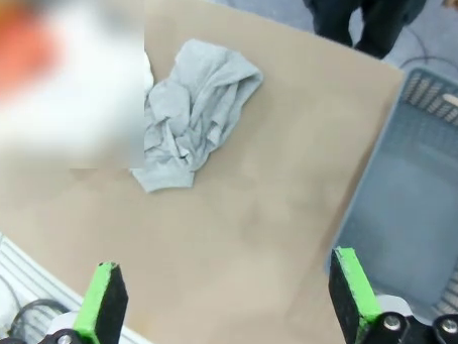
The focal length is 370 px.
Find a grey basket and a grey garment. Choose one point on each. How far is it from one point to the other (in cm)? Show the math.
Grey basket: pixel (428, 224), depth ≈ 52.3 cm
Grey garment: pixel (193, 108), depth ≈ 55.8 cm
Gap across the image ≈ 40.9 cm
Depth gap = 55.8 - 52.3 = 3.5 cm
Distance = sqrt(gap across the image^2 + depth gap^2) = sqrt(40.9^2 + 3.5^2) = 41.0 cm
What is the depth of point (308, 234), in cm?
55.5
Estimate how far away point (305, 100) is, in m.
0.582
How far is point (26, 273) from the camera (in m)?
0.790
